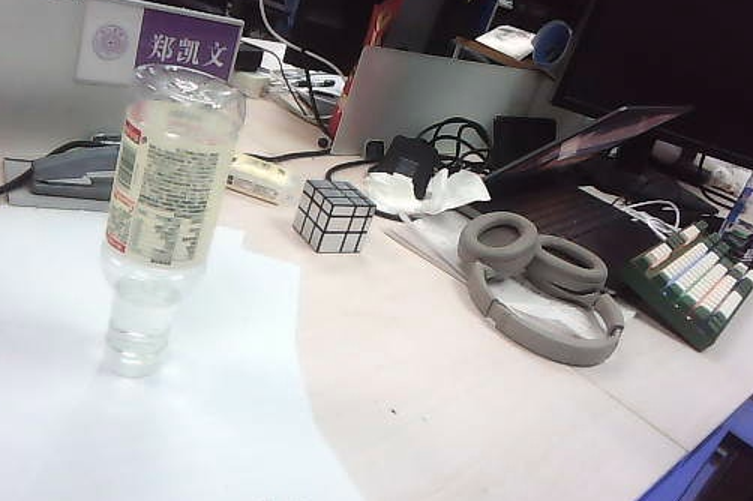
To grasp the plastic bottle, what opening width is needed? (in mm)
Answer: 60
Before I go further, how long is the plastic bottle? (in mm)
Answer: 203
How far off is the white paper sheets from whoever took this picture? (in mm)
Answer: 415
